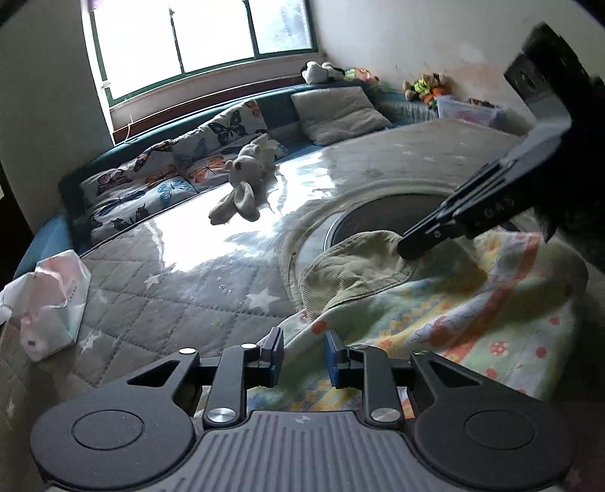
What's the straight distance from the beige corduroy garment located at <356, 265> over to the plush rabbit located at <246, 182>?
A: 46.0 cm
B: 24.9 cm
B: 24.9 cm
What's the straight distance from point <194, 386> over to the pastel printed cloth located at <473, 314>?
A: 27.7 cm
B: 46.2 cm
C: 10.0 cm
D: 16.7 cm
D: 16.7 cm
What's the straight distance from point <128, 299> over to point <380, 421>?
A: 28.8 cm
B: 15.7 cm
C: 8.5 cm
A: 28.8 cm
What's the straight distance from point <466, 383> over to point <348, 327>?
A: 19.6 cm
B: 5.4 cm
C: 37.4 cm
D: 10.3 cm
D: 10.3 cm
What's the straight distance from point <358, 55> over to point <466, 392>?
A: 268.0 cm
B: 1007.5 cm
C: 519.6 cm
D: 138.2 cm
A: 268.0 cm
